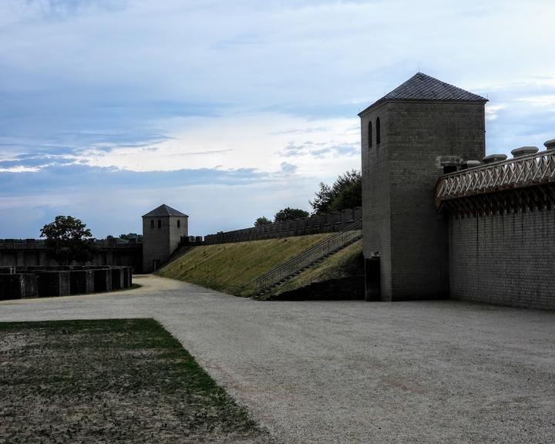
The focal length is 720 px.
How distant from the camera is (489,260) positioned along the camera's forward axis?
3397cm

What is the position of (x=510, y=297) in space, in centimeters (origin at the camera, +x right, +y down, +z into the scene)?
(1030, 332, 3200)

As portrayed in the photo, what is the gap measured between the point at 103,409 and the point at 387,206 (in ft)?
91.3

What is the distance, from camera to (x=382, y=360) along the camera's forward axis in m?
17.0

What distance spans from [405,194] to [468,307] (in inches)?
314

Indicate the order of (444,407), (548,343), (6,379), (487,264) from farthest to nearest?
(487,264)
(548,343)
(6,379)
(444,407)

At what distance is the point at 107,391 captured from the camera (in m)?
14.0

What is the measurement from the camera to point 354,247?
147 feet

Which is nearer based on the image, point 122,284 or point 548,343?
point 548,343

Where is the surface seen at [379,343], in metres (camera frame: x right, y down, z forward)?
(2.83, 3.37, 20.11)

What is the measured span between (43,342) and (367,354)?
33.3 feet

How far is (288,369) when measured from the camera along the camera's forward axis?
16.0 m

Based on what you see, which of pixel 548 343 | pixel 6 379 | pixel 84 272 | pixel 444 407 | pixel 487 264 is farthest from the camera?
pixel 84 272

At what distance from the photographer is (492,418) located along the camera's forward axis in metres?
11.3

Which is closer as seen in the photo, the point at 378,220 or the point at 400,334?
the point at 400,334

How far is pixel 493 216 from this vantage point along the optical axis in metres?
33.5

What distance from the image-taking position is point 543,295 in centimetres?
2973

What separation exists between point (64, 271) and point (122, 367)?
1339 inches

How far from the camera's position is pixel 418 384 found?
554 inches

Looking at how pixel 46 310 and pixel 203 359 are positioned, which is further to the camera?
pixel 46 310

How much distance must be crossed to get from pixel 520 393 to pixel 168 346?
10431 millimetres

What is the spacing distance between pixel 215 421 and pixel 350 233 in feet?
124

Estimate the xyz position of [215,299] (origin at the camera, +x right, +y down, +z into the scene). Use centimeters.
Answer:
(-357, 446, 4172)
